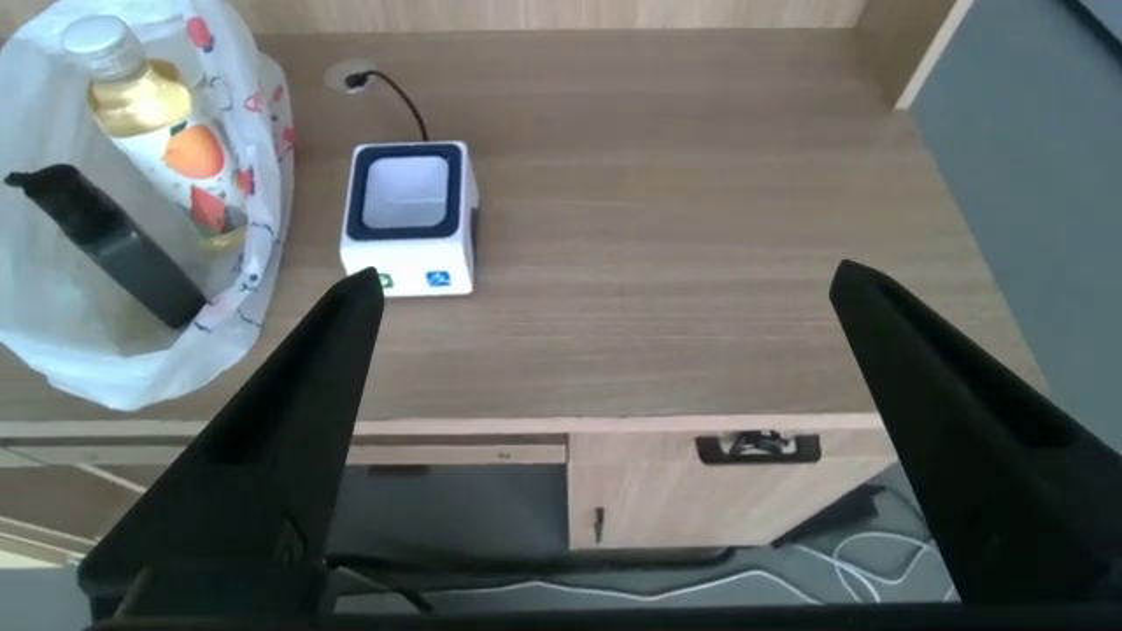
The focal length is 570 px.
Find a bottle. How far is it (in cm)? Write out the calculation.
Position in the image: (158, 121)
Edges: (128, 157), (198, 99)
Size in pixels = √((198 − 128)² + (157 − 99)²) = 91 px
Physical size ≈ 6.4 cm
Distance from the camera = focal length × physical size ÷ size in pixels = 570 × 6.4 ÷ 91 = 40.1 cm
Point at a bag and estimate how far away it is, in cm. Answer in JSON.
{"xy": [83, 333], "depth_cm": 38.2}
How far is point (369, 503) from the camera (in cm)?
103.6
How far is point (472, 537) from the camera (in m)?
1.009
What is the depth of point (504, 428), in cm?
42.9
